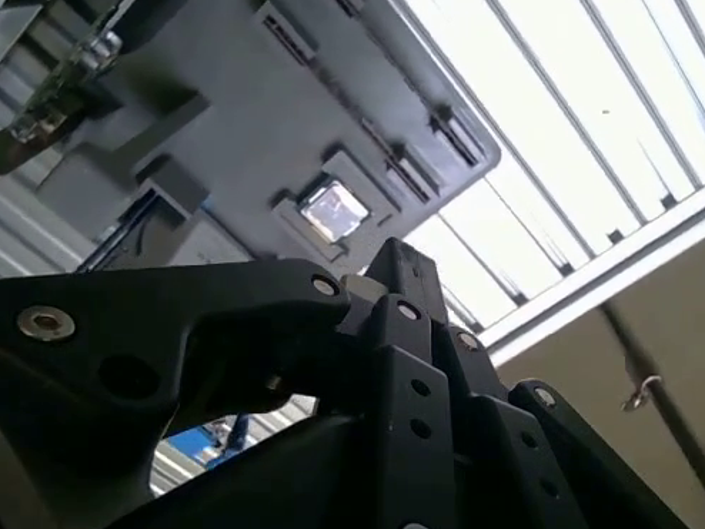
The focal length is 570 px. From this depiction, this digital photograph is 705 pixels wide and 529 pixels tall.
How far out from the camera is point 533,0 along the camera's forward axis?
1.030 feet

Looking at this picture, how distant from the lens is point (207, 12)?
32.1 cm

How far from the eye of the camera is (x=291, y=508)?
0.224 ft

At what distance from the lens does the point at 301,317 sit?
0.103 meters

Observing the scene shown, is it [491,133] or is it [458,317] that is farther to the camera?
[458,317]

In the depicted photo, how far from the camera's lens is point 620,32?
31.8cm

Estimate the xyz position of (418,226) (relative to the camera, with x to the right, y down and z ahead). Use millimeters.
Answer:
(45, -26, 379)

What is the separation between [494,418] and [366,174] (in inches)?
10.89

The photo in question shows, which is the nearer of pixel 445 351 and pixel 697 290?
pixel 445 351

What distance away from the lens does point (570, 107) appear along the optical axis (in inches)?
13.41

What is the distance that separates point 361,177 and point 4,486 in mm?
299

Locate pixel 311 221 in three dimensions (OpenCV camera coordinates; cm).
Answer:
(-2.6, -2.7, 36.9)

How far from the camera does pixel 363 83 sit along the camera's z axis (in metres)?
0.334

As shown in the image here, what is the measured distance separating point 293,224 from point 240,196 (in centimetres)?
3.9

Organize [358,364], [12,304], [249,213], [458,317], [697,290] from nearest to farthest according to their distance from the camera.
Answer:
[12,304] → [358,364] → [249,213] → [458,317] → [697,290]

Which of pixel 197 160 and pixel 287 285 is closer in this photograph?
pixel 287 285

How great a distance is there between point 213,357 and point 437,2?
284mm

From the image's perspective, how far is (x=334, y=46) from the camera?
32.5cm

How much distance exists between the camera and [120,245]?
0.303 meters

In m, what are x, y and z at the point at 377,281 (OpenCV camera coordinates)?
(0.007, 0.005, 0.148)

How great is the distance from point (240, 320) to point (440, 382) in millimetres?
35

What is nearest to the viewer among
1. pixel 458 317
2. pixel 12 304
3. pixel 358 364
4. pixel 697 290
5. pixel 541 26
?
pixel 12 304

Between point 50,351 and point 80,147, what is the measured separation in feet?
0.599
